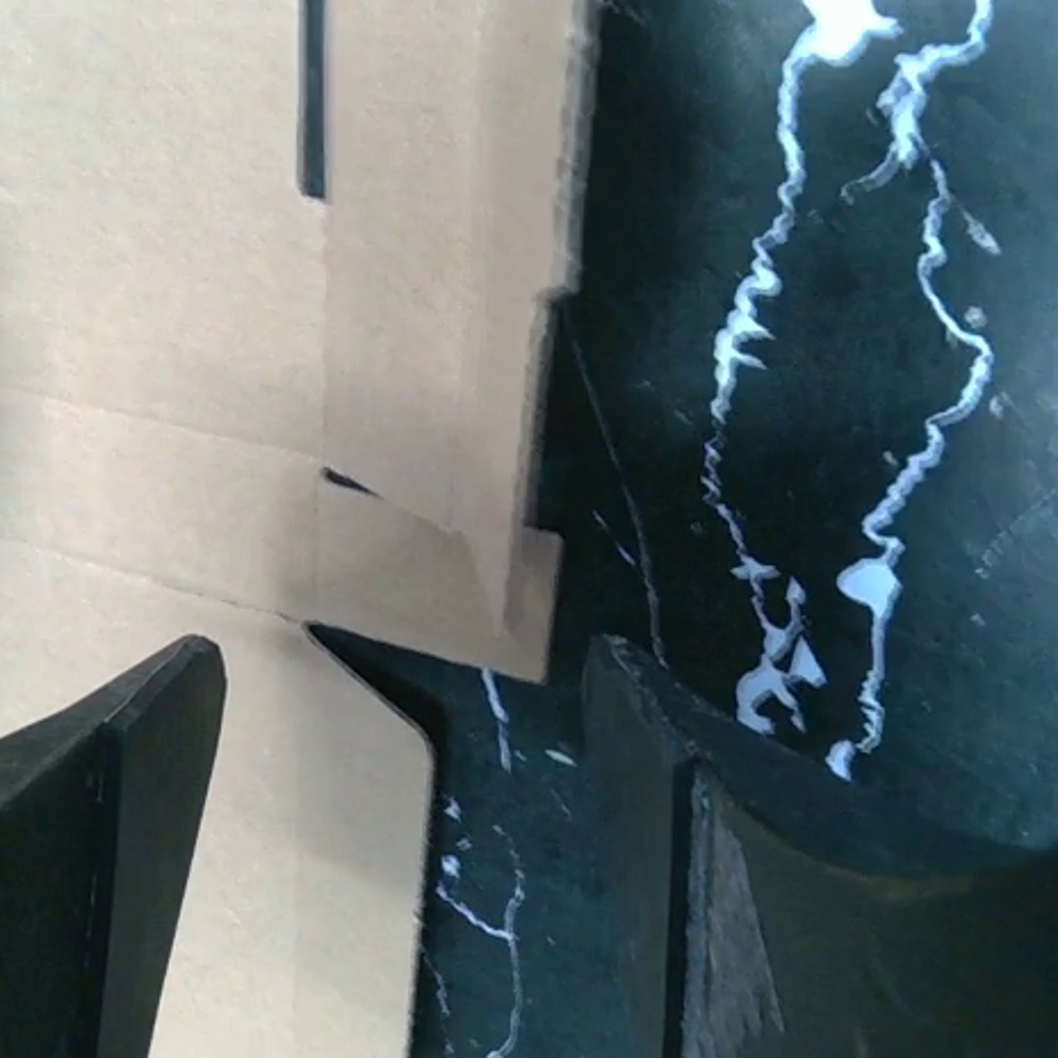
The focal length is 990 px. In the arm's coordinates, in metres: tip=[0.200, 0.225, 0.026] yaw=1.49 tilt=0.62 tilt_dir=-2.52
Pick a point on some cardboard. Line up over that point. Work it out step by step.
Cardboard: at (108, 334)
Where the gripper would land: (434, 622)
Offset right in the picture ≈ -0.058 m
Offset up in the picture ≈ 0.042 m
Picture right, in the arm's axes = (cos(yaw), sin(yaw)) = (cos(1.49), sin(1.49)) = (0.081, 0.997)
Picture up, in the arm's axes = (-sin(yaw), cos(yaw)) = (-0.997, 0.081)
Move = offset right × picture right + offset up × picture up = -0.058 × (0.081, 0.997) + 0.042 × (-0.997, 0.081) = (-0.047, -0.054) m
Target = tip + move = (0.200, 0.225) + (-0.047, -0.054) = (0.153, 0.171) m
Distance to move = √((-0.047)² + (-0.054)²) = 0.072 m
Lined up already (within 0.02 m)? 0.072 ≥ 0.02, so no
